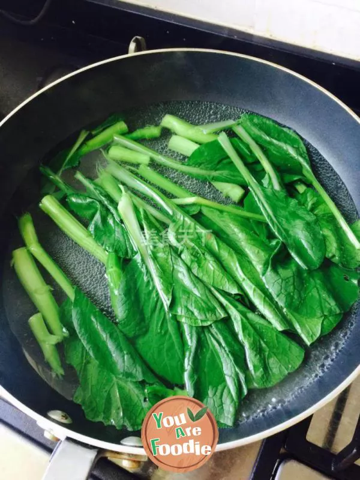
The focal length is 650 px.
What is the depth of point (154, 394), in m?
0.44
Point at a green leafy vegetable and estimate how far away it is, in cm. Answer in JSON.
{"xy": [285, 217], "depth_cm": 46.7}
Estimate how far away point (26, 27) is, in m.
0.60
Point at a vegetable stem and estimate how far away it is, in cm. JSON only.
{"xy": [138, 238], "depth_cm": 48.3}
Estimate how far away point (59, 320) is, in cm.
48.5
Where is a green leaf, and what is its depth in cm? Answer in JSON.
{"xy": [292, 160], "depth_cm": 50.4}
